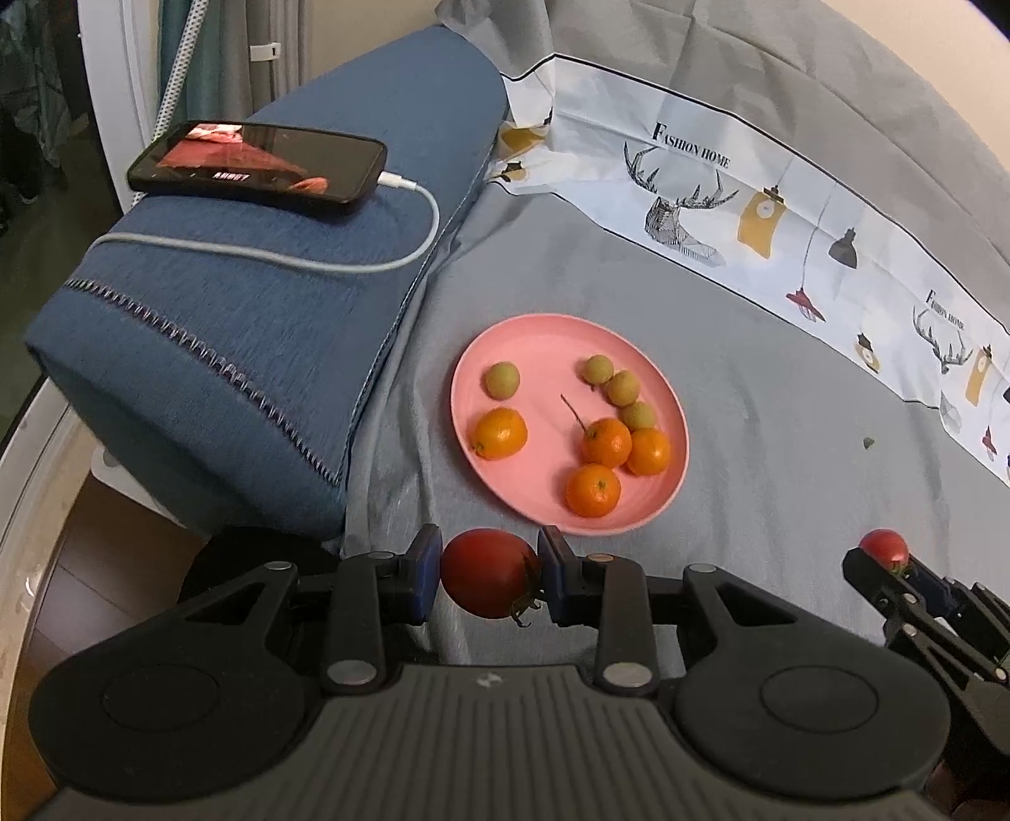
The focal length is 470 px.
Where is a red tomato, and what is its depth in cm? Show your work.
Pixel: (488, 572)
Edges: (484, 618), (495, 529)
Size in the image = √((495 − 484)² + (618 − 529)²) = 90 px
Actual size ≈ 2.7 cm
Depth = focal length × actual size ÷ size in the image = 470 × 2.7 ÷ 90 = 14.1 cm
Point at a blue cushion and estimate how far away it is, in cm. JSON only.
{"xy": [266, 316], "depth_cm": 20.2}
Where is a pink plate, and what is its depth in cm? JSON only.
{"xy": [537, 341], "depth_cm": 40.3}
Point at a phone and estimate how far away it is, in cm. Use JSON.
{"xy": [259, 161], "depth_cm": 22.1}
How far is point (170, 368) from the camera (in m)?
0.166
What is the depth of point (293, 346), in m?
0.213
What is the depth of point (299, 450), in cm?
22.1
